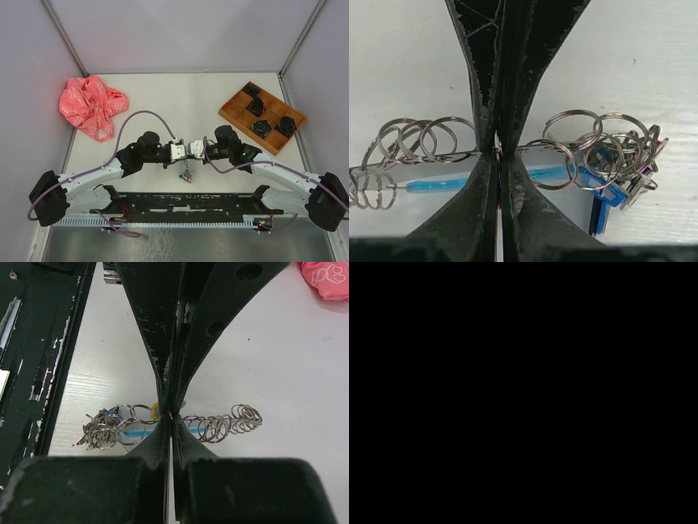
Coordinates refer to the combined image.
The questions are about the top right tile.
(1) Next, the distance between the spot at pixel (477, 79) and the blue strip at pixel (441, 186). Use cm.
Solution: Approx. 18.9 centimeters
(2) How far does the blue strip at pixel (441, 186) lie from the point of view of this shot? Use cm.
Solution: Approx. 28.5 centimeters
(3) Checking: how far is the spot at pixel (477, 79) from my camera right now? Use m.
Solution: Approx. 0.109 meters
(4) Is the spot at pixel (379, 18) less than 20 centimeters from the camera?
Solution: No
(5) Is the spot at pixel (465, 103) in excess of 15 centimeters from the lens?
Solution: Yes
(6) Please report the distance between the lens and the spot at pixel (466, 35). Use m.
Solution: Approx. 0.095 meters
